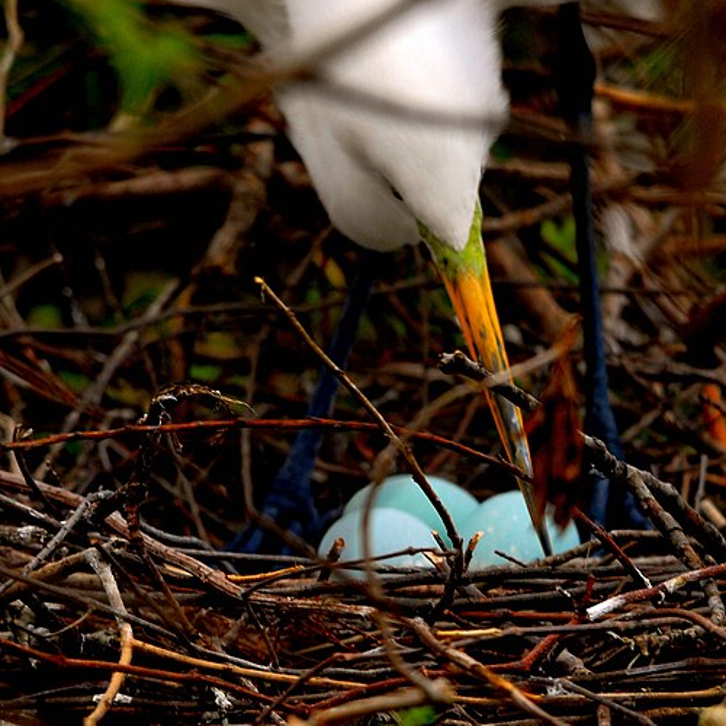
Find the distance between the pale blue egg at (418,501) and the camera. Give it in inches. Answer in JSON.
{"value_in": 27.7}
